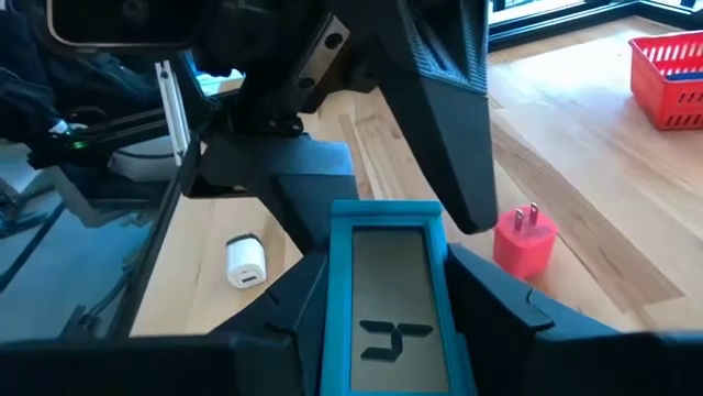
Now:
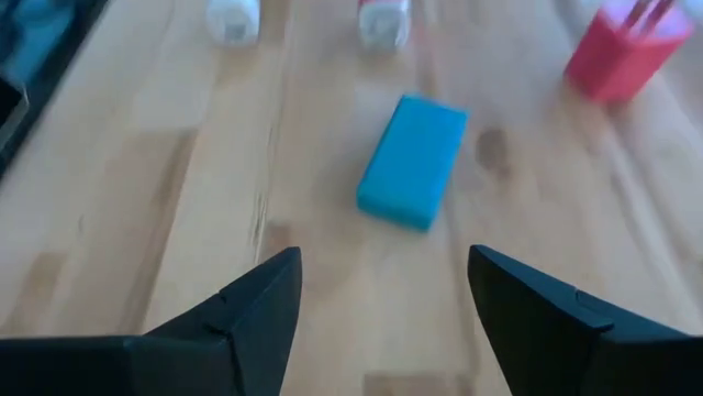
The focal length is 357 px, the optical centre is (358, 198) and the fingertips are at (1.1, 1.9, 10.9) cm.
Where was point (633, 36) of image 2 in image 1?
[521, 240]
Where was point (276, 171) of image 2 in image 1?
out of view
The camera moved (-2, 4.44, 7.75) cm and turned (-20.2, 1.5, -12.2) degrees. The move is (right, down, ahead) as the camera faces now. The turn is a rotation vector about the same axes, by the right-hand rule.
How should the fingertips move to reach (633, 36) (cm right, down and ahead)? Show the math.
Match in image 1: (521, 240)
Lens distortion: small
Corrected for the turn = (521, 240) rotated by (20.2, -1.5, 12.2) degrees = (511, 147)
Disparity in x = 511 − 633 = -122 px
Pixels from centre = 511 − 358 = 153 px
Depth = (focal length × move right − pixels from centre × move ahead) ÷ disparity = (357 × (-2) − 153 × 7.75) ÷ (-122) = (-714 − 1185.75) ÷ (-122) = -1899.75 ÷ (-122) = 15.6 cm
Right of the camera ≈ 12.2 cm
Down from the camera ≈ -7.2 cm
Offset = (right, down, depth) − fingertips = (12.2, -7.2, 15.6) − (1.1, 1.9, 10.9) = (11.1, -9.1, 4.7) cm
If I closed now, would that point be between the fingertips? no
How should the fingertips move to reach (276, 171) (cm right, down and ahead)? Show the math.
Match in image 1: out of view, so can't triangulate
Estimated depth ≈ 17.8 cm
Right of the camera = (x − centre x) × depth ÷ focal length = (276 − 358) × 17.8 ÷ 357 = -4.1 cm
Down from the camera = (y − centre y) × depth ÷ focal length = (171 − 198) × 17.8 ÷ 357 = -1.3 cm
Offset = (right, down, depth) − fingertips = (-4.1, -1.3, 17.8) − (1.1, 1.9, 10.9) = (-5.2, -3.2, 6.9) cm
If I closed now, would that point be between the fingertips? no
